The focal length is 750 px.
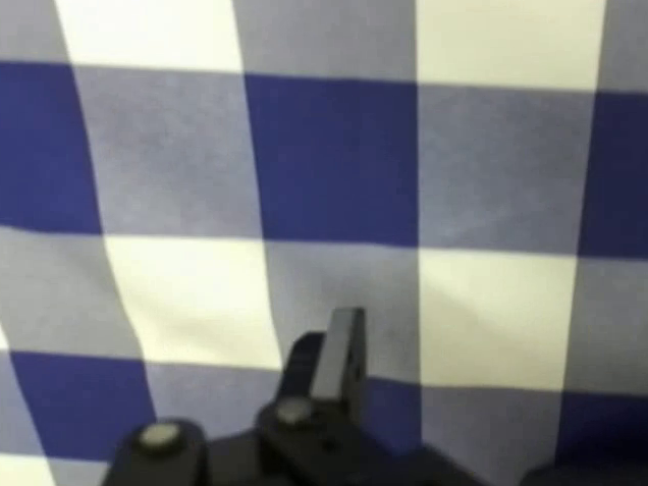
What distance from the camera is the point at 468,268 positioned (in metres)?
0.21

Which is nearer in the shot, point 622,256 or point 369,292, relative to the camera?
point 622,256

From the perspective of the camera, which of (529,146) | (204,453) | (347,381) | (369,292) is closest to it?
(204,453)

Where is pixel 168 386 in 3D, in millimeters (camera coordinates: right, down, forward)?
(-49, 46, 248)

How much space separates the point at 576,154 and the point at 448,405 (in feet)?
0.29

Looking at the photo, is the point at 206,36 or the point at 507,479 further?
the point at 507,479

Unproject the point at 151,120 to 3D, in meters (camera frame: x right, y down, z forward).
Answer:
(-0.044, -0.032, 0.202)

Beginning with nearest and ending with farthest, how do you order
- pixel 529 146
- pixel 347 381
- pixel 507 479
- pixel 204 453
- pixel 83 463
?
pixel 204 453 → pixel 347 381 → pixel 529 146 → pixel 507 479 → pixel 83 463

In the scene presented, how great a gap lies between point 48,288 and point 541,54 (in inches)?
6.22

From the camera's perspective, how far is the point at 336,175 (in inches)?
7.89

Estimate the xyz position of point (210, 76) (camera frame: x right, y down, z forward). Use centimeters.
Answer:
(-2.8, -4.1, 19.3)

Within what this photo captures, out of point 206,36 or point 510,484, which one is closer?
point 206,36

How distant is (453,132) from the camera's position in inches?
7.39

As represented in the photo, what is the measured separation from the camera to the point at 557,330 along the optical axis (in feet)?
0.69

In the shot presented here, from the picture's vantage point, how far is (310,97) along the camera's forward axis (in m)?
0.19

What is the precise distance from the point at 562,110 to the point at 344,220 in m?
0.07

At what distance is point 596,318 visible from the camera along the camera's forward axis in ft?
0.67

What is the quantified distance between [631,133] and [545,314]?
0.06 metres

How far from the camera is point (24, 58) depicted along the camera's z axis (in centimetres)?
20.0

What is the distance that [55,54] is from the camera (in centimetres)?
19.8

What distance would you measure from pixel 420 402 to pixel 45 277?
0.12 m

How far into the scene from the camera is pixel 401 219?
0.20m
